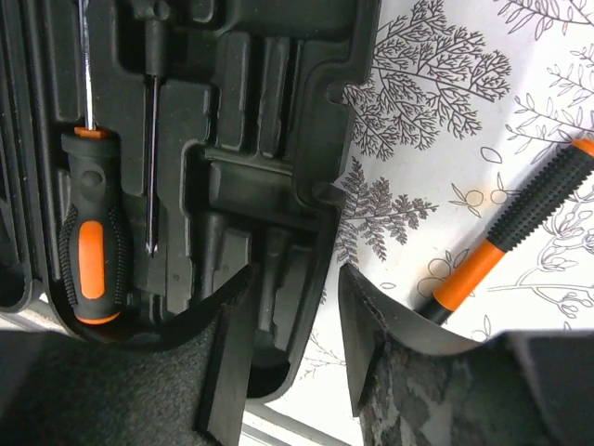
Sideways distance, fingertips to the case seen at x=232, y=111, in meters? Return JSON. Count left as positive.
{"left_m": 0.026}

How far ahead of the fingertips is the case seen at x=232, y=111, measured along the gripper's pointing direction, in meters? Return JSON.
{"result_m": 0.042}

